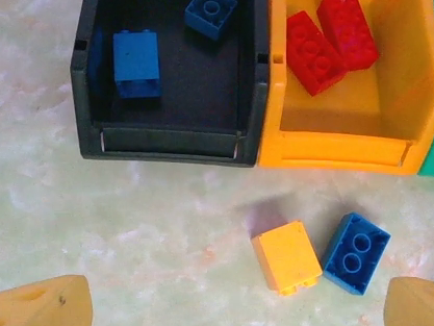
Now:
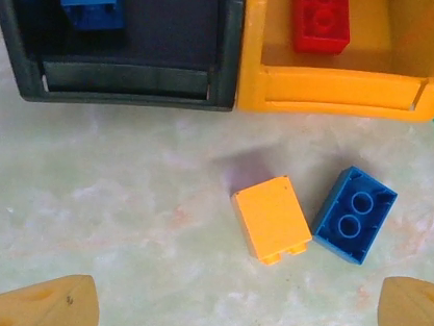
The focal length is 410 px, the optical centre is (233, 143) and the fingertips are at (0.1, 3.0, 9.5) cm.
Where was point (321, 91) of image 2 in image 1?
[326, 151]
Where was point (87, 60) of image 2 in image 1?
[137, 126]
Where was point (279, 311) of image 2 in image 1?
out of view
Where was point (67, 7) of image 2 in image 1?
[118, 82]
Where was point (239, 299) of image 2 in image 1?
out of view
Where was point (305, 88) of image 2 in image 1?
[314, 148]
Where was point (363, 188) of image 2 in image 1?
[362, 230]
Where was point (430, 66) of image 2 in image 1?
[413, 130]
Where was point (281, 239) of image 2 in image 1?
[296, 273]
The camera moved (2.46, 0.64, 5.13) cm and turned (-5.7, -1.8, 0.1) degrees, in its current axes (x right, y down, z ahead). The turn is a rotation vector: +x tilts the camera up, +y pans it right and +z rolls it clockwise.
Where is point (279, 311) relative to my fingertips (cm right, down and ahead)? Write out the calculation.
Same point in image 1: out of view, so can't triangulate
Depth ≈ 24.3 cm
Right of the camera = (x − centre x) × depth / focal length = (279 − 233) × 24.3 / 410 = 2.7 cm
Down from the camera = (y − centre y) × depth / focal length = (311 − 143) × 24.3 / 410 = 10.0 cm
From the fingertips = (right, down, depth) − fingertips = (2.7, 10.0, 24.3) − (0.1, 3.0, 9.5) = (2.6, 7.0, 14.8) cm
Between the fingers? no
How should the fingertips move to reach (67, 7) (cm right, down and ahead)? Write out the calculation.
Same point in image 1: (118, 82)
Lens distortion: small
With the camera's turn undone = (118, 82) rotated by (5.7, 1.8, -0.1) degrees = (129, 40)
Disparity in x = 129 − 67 = 62 px
Pixels from centre = 129 − 233 = -104 px
Depth = (focal length × move right − pixels from centre × move ahead) / disparity = (410 × 2.46 − (-104) × 5.13) / 62 = (1008.6 − (-533.52)) / 62 = 1542.12 / 62 = 24.9 cm
Right of the camera = (x − centre x) × depth / focal length = (67 − 233) × 24.9 / 410 = -10.1 cm
Down from the camera = (y − centre y) × depth / focal length = (7 − 143) × 24.9 / 410 = -8.3 cm
From the fingertips = (right, down, depth) − fingertips = (-10.1, -8.3, 24.9) − (0.1, 3.0, 9.5) = (-10.2, -11.3, 15.4) cm
Between the fingers? no
